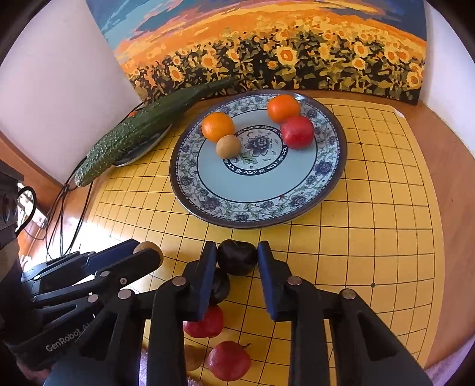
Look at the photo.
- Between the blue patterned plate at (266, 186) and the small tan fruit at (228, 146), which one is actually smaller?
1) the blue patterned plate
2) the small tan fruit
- 2
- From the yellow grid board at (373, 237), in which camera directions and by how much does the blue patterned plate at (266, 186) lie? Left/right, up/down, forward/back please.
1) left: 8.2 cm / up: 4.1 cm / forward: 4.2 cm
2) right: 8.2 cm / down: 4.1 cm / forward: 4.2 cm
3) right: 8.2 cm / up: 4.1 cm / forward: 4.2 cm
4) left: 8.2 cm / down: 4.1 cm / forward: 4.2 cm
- 1
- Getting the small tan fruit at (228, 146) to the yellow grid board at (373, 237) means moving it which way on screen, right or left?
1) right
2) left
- 1
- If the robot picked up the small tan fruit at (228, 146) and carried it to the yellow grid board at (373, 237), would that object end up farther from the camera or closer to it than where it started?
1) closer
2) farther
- 1
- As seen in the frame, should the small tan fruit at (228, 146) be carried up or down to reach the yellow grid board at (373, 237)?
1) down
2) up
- 1
